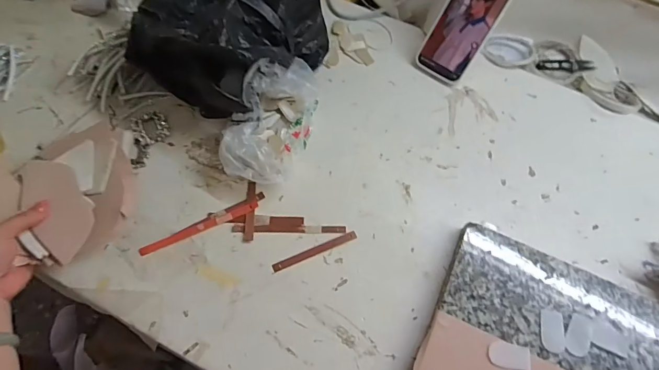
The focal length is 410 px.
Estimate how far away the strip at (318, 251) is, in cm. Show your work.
Edge pixels: (272, 269), (355, 234)
Actual size ≈ 11.1 cm
Apparent size = √((355 - 272)² + (269 - 234)²) = 90 px
Distance from the camera = focal length · actual size / apparent size = 410 · 11.1 / 90 = 50.6 cm
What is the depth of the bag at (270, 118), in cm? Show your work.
Edge pixels: (299, 58), (247, 180)
Actual size ≈ 17.4 cm
Apparent size = √((299 - 247)² + (180 - 58)²) = 133 px
Distance from the camera = focal length · actual size / apparent size = 410 · 17.4 / 133 = 53.6 cm
